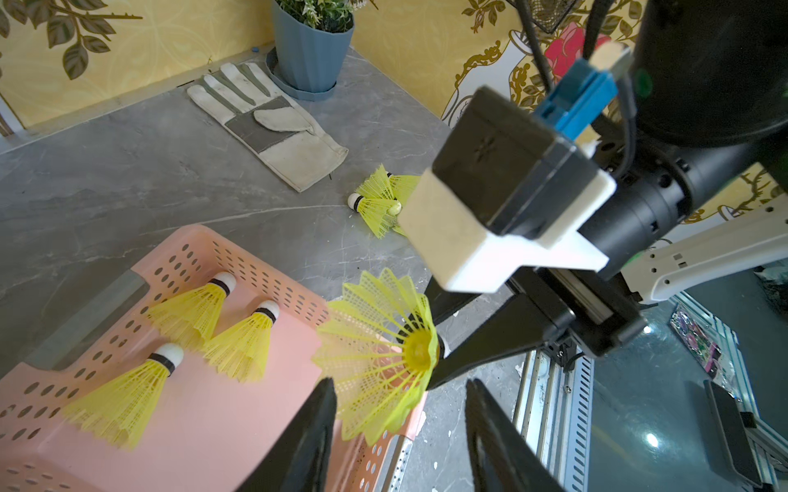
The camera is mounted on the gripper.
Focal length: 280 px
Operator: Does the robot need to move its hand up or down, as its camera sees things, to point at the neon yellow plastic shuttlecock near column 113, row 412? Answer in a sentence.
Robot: In image space, the end effector points at the neon yellow plastic shuttlecock near column 113, row 412 after moving down.
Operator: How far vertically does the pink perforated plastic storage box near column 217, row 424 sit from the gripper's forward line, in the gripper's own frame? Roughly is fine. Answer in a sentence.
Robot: In the gripper frame, the pink perforated plastic storage box near column 217, row 424's up/down displacement from the approach line is 19cm down.
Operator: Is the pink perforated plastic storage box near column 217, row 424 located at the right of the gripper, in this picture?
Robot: No.
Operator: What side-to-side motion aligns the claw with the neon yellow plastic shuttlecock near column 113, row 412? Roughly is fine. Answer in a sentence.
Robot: The side-to-side move that centers the gripper on the neon yellow plastic shuttlecock near column 113, row 412 is 22cm to the left.
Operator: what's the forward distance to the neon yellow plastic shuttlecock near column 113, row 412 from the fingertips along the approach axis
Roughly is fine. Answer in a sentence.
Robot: Along the tool axis, the neon yellow plastic shuttlecock near column 113, row 412 sits beyond the tool tip by 7cm.
